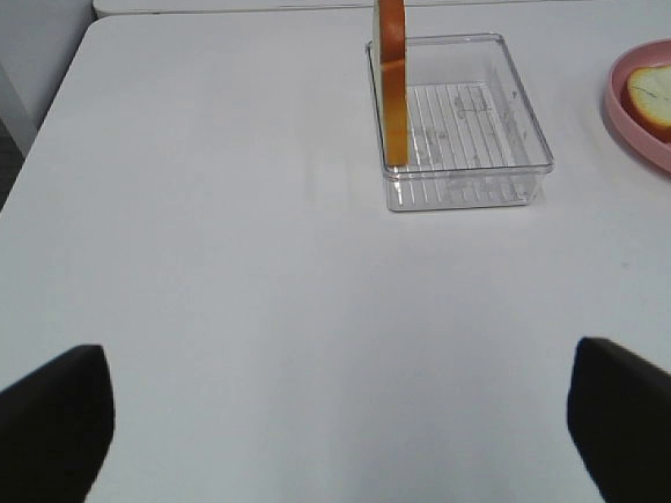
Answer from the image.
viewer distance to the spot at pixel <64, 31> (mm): 647
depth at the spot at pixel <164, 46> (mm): 641
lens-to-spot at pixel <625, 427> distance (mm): 101
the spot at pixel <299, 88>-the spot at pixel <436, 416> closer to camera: spot at pixel <436, 416>
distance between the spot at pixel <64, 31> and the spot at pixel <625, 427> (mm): 710
